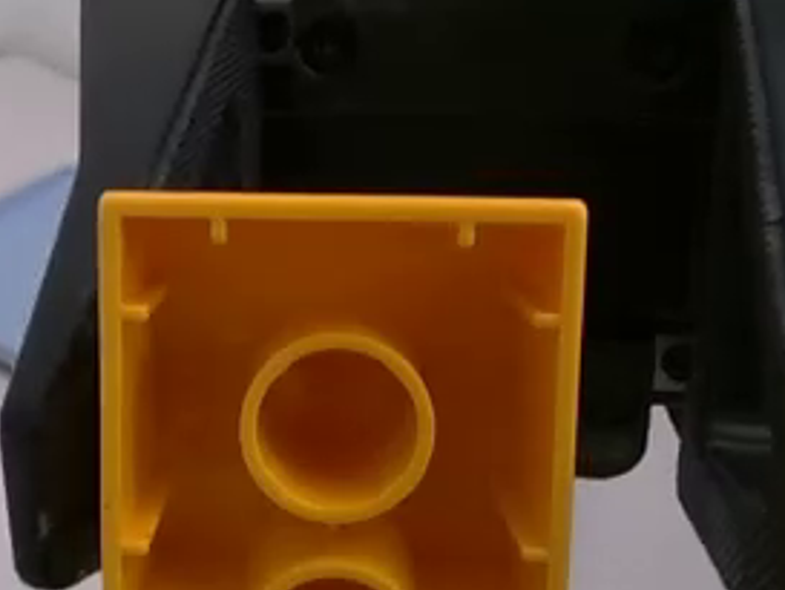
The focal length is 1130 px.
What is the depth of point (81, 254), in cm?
9.3
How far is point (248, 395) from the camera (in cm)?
7.6
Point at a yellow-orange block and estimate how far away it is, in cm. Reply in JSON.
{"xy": [340, 369], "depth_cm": 8.3}
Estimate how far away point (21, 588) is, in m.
0.432
